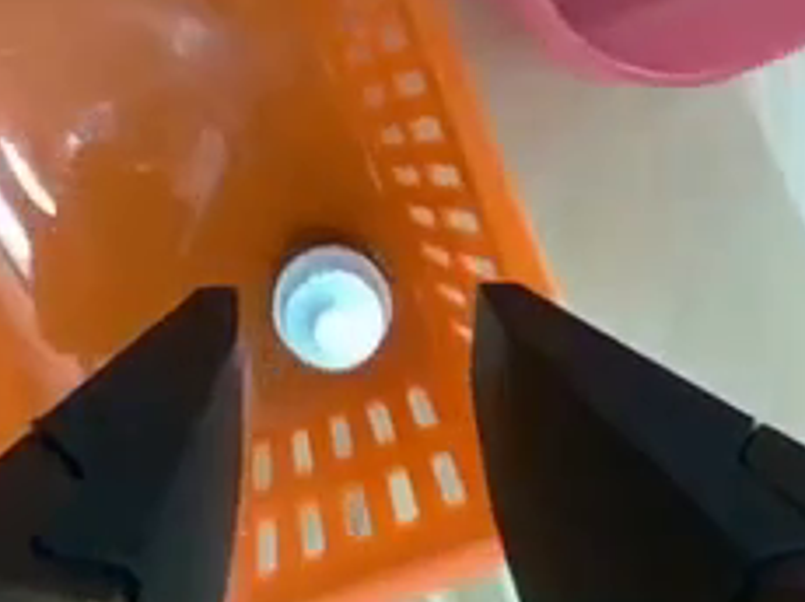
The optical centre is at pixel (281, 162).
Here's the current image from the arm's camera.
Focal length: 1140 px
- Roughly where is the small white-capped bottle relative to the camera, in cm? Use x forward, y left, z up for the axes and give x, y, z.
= (16.0, -0.8, -2.1)
